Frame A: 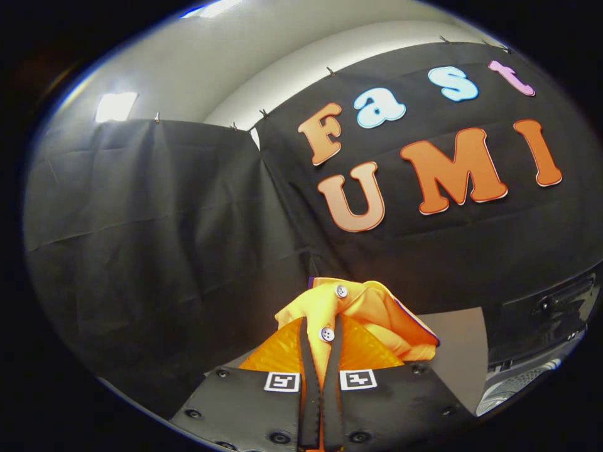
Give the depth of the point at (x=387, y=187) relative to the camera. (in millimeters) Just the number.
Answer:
750
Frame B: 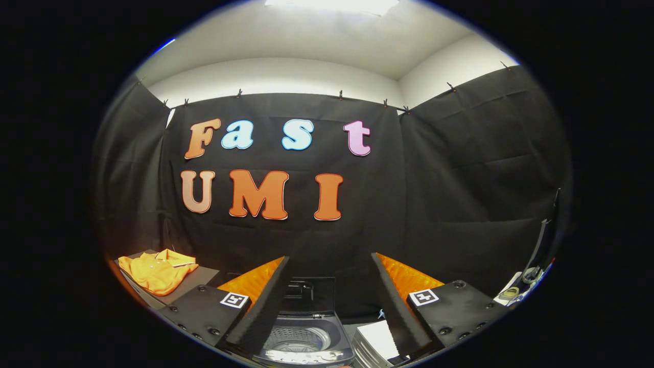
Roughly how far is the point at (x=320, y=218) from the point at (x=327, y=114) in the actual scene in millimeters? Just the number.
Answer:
805
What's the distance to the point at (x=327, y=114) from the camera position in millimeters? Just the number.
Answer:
1061
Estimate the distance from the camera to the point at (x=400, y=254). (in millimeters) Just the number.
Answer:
1009
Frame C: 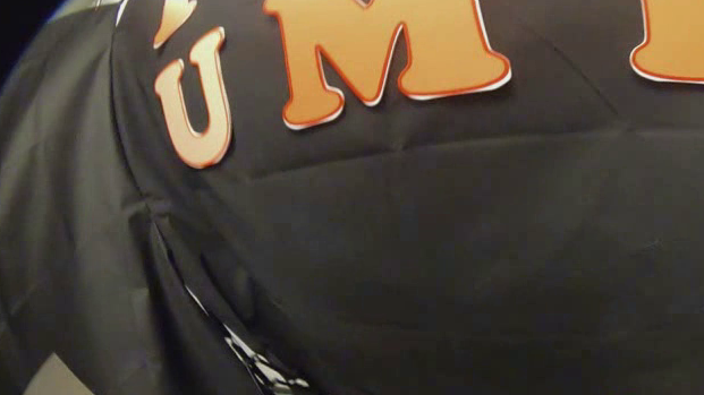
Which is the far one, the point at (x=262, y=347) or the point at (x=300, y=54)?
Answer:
point at (x=262, y=347)
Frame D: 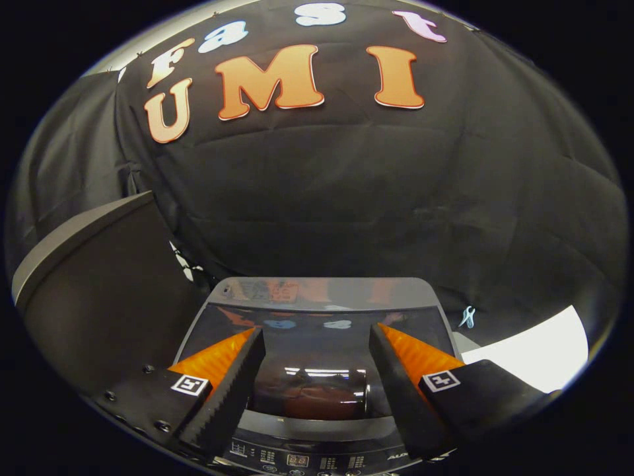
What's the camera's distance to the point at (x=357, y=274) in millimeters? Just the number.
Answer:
893
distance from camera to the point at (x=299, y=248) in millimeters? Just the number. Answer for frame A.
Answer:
1030
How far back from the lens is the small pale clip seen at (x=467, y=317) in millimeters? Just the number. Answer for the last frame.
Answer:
826
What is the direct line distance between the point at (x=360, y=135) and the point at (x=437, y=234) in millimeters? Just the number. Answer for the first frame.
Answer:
573
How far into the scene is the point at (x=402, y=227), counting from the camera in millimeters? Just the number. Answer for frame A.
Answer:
750
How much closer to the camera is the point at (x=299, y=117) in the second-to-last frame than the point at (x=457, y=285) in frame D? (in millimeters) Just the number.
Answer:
210
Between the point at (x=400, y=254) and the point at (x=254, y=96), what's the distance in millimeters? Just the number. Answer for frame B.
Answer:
1713
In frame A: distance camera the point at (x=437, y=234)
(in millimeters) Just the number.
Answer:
660
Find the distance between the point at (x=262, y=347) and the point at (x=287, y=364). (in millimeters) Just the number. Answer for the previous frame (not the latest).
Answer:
125
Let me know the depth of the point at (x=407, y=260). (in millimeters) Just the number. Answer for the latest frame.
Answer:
808
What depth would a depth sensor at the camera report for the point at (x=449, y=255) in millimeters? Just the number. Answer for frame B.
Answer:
706
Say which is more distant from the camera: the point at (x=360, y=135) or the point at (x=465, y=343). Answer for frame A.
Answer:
point at (x=360, y=135)
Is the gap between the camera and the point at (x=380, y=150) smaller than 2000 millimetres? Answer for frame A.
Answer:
Yes
